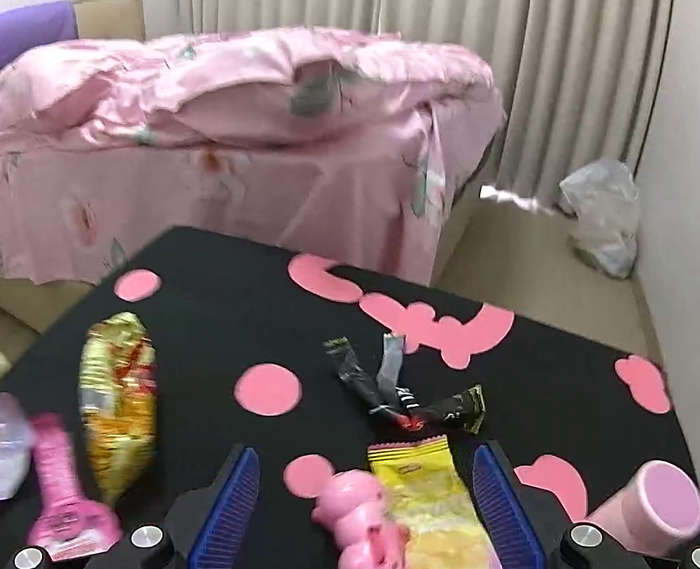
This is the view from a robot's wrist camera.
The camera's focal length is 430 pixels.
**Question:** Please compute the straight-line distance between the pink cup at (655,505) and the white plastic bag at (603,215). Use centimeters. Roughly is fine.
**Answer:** Roughly 160 cm.

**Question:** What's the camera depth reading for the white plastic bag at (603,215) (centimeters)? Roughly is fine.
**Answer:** Roughly 147 cm.

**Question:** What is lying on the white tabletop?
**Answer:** The tabletop is black with pink shapes, not white; wrappers and pink items lie on it.

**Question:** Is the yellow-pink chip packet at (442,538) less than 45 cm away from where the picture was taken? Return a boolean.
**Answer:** True

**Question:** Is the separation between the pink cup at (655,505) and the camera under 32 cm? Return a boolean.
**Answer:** True

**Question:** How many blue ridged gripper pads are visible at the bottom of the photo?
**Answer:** Two.

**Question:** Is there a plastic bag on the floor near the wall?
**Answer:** Yes, there is.

